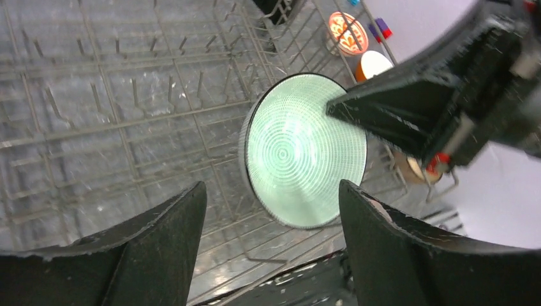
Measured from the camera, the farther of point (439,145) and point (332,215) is point (332,215).
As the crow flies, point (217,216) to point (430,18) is 717 millimetres.
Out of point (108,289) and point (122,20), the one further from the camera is point (122,20).
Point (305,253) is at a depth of 489 millimetres.
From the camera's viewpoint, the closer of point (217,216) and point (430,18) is point (217,216).
